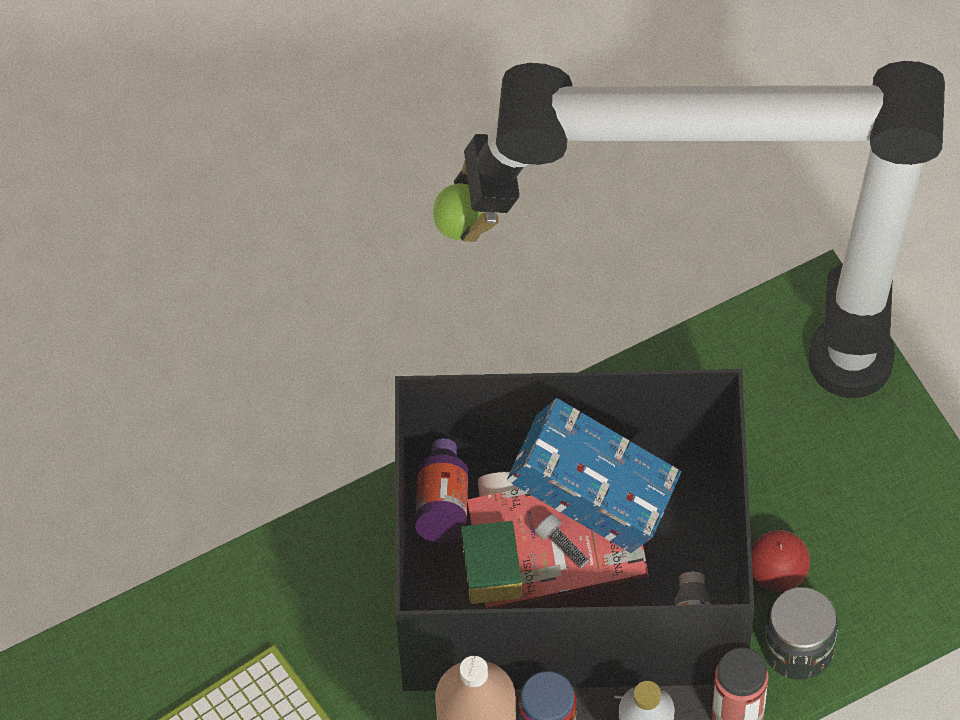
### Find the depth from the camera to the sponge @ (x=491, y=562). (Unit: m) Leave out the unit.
4.39

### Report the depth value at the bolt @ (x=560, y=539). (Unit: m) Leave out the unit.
4.42

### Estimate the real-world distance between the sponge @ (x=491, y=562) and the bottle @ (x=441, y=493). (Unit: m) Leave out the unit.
0.11

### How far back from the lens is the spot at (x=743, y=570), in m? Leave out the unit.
4.41

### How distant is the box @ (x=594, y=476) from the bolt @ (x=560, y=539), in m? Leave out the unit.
0.10

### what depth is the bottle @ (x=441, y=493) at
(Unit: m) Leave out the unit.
4.45

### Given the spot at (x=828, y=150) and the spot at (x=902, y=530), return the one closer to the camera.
spot at (x=902, y=530)

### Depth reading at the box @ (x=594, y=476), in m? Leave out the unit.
4.36

